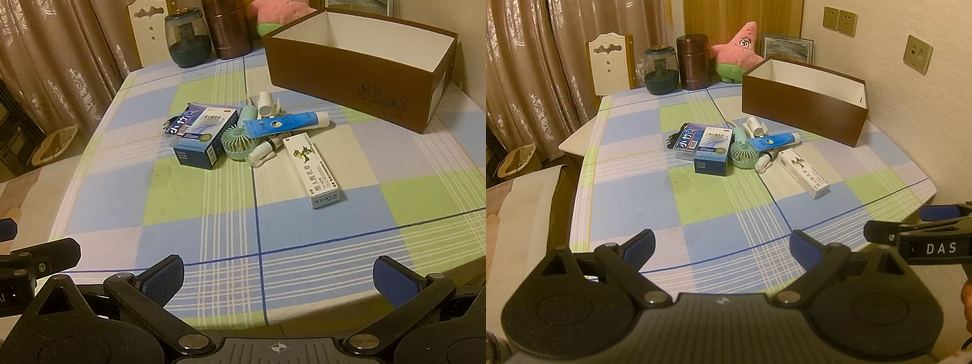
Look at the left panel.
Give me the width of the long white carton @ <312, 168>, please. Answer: Approximately 4.1 centimetres.
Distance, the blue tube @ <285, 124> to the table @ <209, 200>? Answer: Approximately 17.0 centimetres.
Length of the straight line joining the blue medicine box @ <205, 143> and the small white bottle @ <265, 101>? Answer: Approximately 12.3 centimetres.
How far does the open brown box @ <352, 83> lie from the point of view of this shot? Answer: Approximately 47.0 centimetres.
